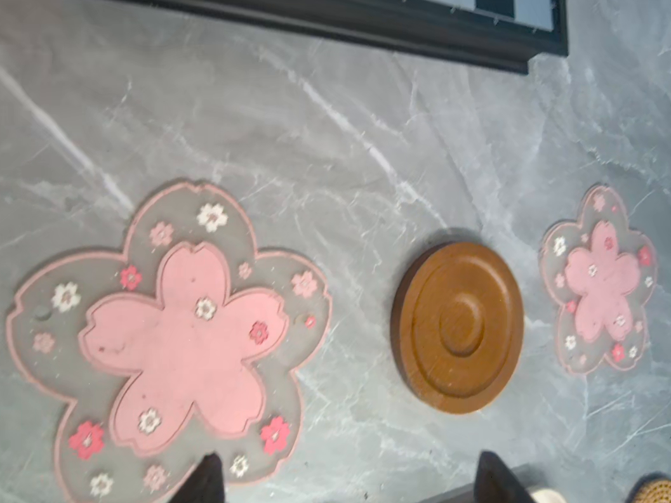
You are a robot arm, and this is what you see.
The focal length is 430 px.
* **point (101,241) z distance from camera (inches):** 8
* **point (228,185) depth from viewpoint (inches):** 9
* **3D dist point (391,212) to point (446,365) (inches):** 4
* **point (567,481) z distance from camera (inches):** 14
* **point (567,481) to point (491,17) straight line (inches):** 13
